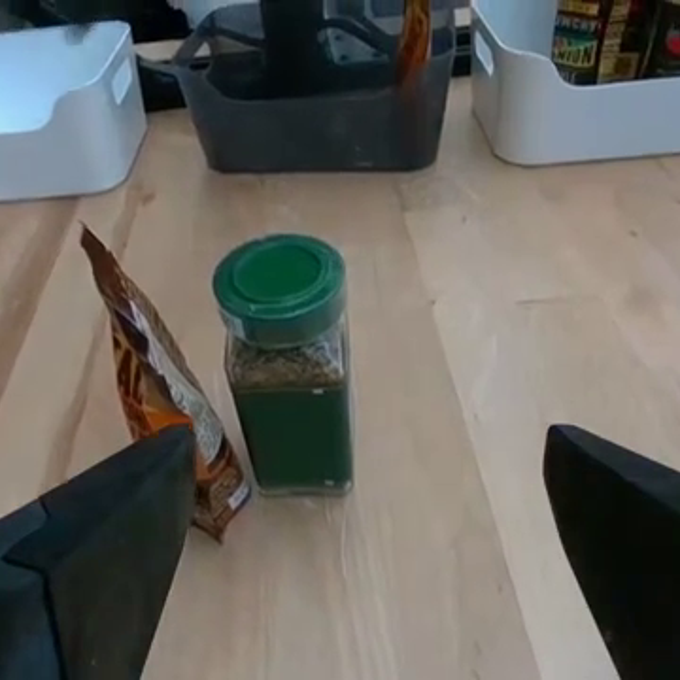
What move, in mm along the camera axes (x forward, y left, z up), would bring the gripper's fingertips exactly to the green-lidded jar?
(93, 22, 39)
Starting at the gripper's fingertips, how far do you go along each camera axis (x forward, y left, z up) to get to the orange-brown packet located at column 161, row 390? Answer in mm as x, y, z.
(80, 57, 4)
